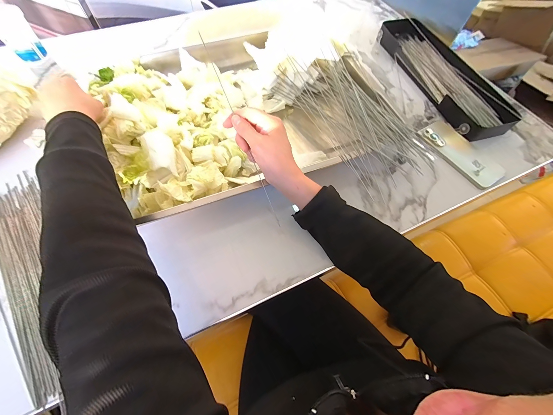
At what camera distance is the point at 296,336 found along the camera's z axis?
1.681ft

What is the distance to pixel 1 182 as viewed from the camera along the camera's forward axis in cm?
39.7

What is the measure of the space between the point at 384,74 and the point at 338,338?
24.52 inches

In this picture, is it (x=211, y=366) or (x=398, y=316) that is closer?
(x=398, y=316)

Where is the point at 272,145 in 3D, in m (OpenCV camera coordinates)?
(-0.005, -0.079, 0.297)

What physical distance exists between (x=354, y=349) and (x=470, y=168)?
16.58 inches

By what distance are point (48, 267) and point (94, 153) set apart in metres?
0.14

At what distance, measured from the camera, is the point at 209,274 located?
345mm

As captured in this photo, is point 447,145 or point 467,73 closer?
point 447,145

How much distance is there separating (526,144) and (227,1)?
1236 millimetres

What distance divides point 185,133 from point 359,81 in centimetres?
34.6

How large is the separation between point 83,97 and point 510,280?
1097 mm

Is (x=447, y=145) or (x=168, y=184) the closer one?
(x=168, y=184)

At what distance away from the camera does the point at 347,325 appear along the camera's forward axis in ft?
1.64

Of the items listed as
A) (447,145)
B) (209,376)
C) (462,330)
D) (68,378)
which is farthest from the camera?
(209,376)

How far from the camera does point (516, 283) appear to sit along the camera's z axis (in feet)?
2.25

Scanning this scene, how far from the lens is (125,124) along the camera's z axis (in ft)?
1.18

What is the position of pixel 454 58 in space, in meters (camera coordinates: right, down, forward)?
(0.424, -0.353, 0.556)

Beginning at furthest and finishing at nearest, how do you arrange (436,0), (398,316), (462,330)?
(436,0) → (398,316) → (462,330)

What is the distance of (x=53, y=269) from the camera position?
184 mm

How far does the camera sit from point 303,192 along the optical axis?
0.31 m

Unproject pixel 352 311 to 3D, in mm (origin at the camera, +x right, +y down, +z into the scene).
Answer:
(164, 223, 503)

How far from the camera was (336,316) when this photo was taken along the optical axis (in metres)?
0.52
